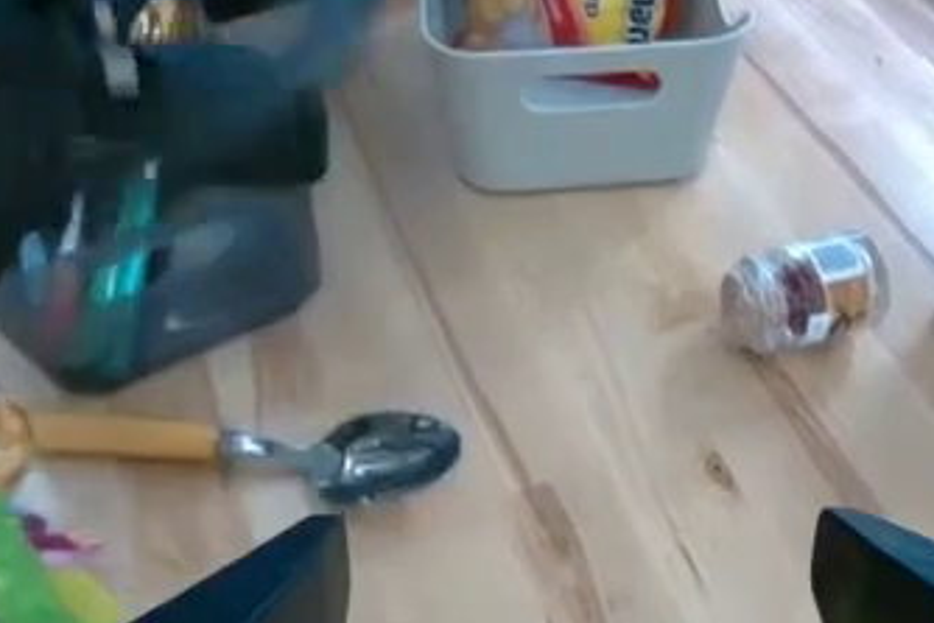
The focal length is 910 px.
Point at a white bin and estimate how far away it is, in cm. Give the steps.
Pixel: (549, 135)
Edge pixels: (432, 51), (739, 51)
Size in pixels = 739 - 432 = 307 px
True size ≈ 12.6 cm
Depth = focal length · true size / size in pixels = 910 · 12.6 / 307 = 37.3 cm
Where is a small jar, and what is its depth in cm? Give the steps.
Pixel: (803, 289)
Edge pixels: (722, 311), (884, 277)
Size in pixels = √((884 - 722)² + (311 - 277)²) = 166 px
True size ≈ 6.2 cm
Depth = focal length · true size / size in pixels = 910 · 6.2 / 166 = 34.0 cm
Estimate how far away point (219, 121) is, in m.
0.200
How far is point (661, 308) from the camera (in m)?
0.392
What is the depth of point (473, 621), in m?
0.318
